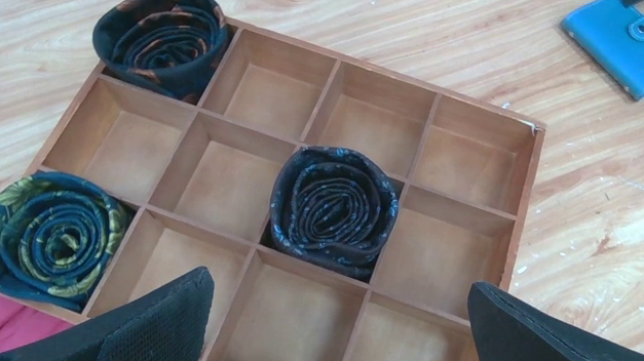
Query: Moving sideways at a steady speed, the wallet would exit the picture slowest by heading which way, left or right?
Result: left
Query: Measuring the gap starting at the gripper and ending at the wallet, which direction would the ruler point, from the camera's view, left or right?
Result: right
